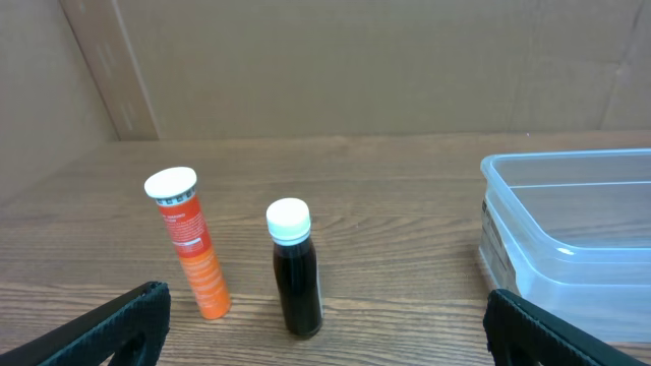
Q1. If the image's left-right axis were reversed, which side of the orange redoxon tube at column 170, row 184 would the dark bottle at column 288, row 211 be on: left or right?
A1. left

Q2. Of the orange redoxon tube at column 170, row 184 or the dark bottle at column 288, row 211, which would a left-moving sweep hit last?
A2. the orange redoxon tube

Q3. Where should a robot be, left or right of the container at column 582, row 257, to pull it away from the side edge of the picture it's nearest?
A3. left

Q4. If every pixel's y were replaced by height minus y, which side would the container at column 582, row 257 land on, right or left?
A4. right

